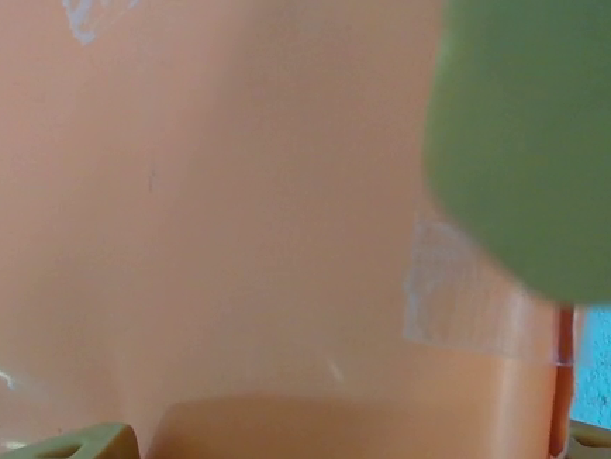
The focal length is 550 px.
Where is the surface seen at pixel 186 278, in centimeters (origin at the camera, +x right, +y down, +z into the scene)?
(-2.1, 0.9, 9.6)

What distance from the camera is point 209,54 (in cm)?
10.4

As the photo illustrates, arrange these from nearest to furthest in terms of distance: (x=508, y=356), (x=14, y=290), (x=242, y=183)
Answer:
(x=508, y=356) < (x=242, y=183) < (x=14, y=290)

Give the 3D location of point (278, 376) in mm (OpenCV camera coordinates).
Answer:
(-4, 23, 85)

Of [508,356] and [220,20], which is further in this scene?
[220,20]

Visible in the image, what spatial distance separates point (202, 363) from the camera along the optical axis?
9.1cm

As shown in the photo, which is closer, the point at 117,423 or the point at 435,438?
the point at 435,438

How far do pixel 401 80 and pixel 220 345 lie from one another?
5.2 cm

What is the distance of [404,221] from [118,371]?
5.8cm

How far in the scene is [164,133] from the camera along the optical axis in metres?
0.104

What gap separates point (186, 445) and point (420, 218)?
0.172 ft

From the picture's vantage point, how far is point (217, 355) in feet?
0.295

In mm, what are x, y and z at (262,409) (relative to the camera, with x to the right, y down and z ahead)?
(-7, 28, 85)

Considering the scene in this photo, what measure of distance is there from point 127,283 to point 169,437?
29mm

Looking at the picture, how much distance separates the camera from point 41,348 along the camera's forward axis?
0.111 meters

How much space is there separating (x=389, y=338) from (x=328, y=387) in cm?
1.2

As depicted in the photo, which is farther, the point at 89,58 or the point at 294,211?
the point at 89,58

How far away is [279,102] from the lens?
9.6 centimetres

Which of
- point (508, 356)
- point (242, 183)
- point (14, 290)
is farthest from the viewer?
point (14, 290)

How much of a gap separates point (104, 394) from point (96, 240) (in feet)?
0.097

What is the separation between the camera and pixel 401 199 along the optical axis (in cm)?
8.5

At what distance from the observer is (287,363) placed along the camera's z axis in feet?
0.279

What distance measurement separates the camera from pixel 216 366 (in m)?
0.090
